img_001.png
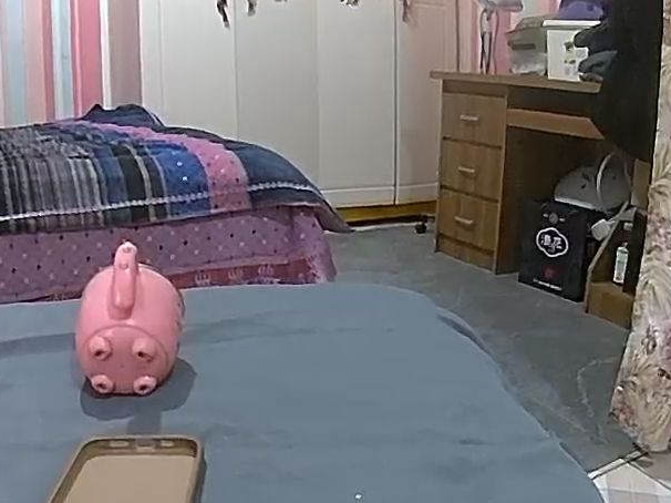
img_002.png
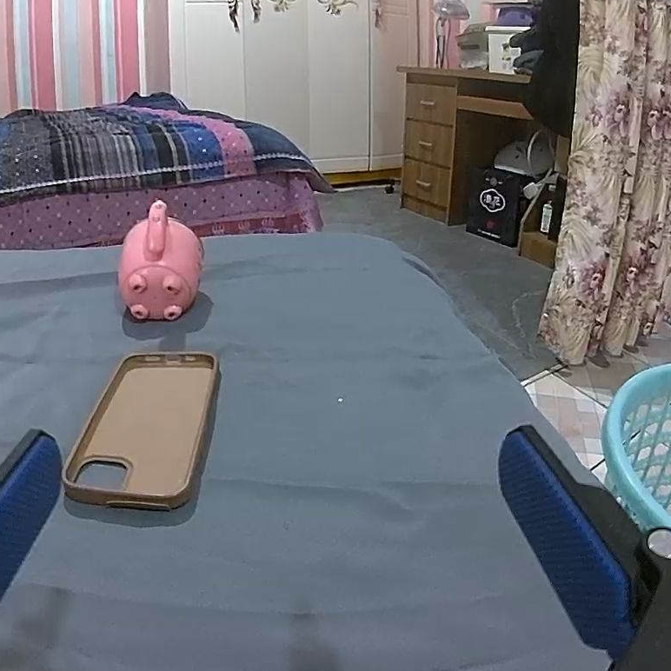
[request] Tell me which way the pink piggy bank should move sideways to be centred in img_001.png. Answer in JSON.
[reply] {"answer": "right"}
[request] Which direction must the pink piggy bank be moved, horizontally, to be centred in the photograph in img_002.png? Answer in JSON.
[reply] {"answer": "right"}
